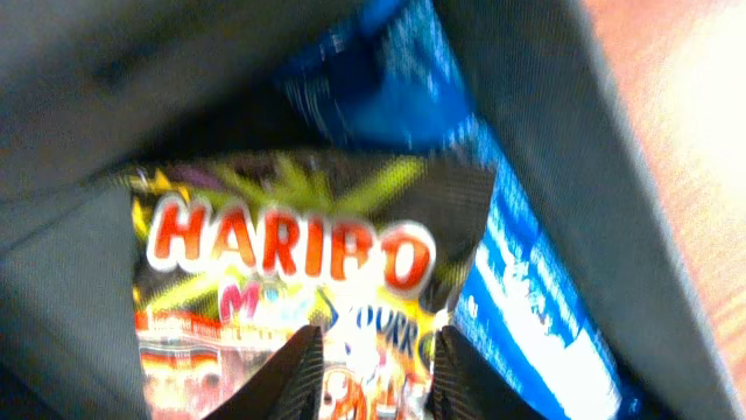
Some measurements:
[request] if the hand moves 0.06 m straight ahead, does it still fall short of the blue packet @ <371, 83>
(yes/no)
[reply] No
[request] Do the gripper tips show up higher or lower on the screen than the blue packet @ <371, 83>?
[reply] Lower
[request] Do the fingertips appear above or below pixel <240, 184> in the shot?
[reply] Below
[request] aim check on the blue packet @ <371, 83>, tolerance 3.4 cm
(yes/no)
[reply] No
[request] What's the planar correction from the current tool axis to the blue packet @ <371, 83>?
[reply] Left 0.001 m; up 0.057 m
